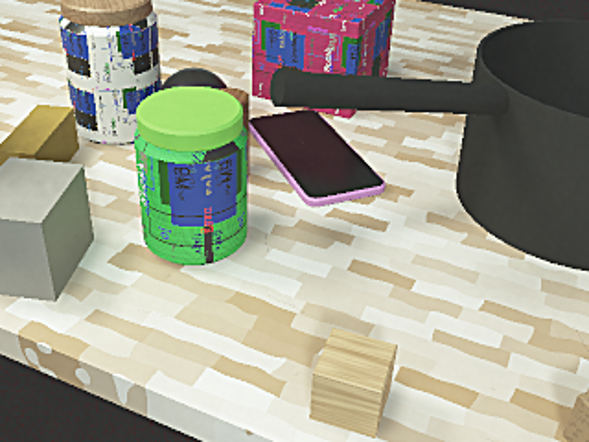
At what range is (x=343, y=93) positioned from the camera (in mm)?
442

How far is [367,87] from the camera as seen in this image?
0.449 metres

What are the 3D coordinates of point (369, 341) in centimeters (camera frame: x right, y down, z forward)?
(4.1, 6.6, 40.2)

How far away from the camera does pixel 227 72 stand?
78.0 cm

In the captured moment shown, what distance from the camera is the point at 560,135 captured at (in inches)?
18.74

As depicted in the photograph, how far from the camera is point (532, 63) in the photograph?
628 millimetres

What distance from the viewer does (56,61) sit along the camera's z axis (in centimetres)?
78.7

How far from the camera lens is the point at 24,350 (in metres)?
0.455

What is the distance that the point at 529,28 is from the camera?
1.992 ft

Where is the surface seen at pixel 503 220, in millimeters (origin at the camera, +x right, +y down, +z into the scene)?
(153, -1, 538)

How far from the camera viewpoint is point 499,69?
0.612 metres
